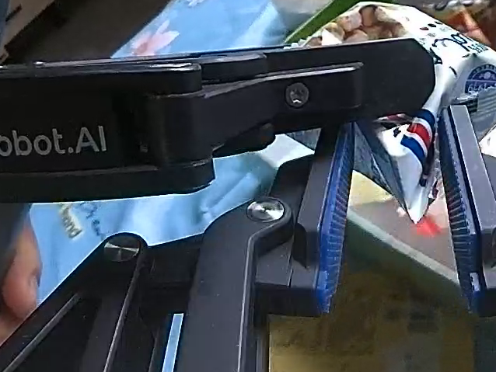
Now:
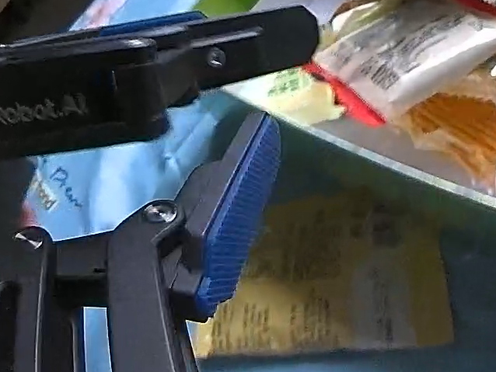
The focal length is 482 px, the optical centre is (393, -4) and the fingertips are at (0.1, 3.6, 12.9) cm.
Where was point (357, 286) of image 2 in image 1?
[388, 366]
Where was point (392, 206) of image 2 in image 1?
[431, 295]
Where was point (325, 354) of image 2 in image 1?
out of view
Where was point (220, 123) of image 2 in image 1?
[261, 185]
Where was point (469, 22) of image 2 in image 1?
out of view
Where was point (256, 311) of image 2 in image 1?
out of view
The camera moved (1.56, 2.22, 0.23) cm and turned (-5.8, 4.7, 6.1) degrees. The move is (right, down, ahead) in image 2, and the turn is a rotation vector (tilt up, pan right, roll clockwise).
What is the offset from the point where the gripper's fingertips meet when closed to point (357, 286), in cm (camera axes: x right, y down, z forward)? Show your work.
Same point in image 1: (388, 366)
Lens distortion: too large to triangulate
Depth by eye: about 18.3 cm
Right of the camera: about -1.6 cm
Down from the camera: about 12.7 cm
From the fingertips = (right, down, depth) - fingertips = (-1.6, 12.7, 18.3) - (0.1, 3.6, 12.9) = (-1.7, 9.1, 5.4) cm
Between the fingers? no
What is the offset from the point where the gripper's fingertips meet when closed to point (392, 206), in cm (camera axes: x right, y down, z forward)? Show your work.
Same point in image 1: (431, 295)
Lens distortion: too large to triangulate
Depth by eye: about 20.6 cm
Right of the camera: about 0.0 cm
Down from the camera: about 9.6 cm
From the fingertips = (right, down, depth) - fingertips = (0.0, 9.6, 20.6) - (0.1, 3.6, 12.9) = (-0.1, 6.0, 7.7) cm
Between the fingers? no
